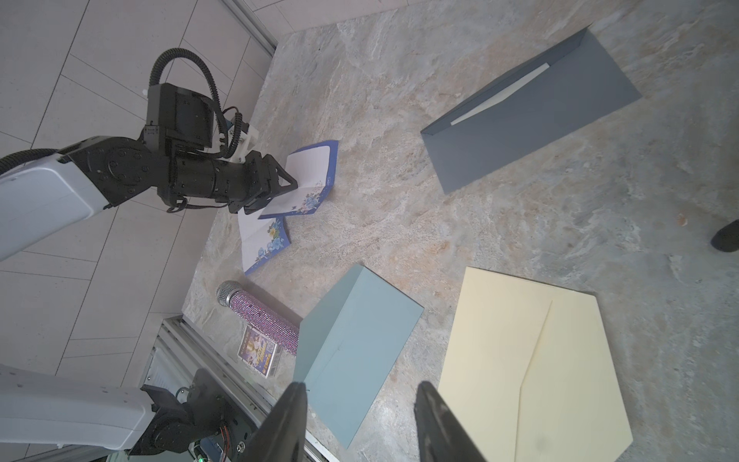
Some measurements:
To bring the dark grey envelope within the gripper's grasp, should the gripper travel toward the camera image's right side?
yes

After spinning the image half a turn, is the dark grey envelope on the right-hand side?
no

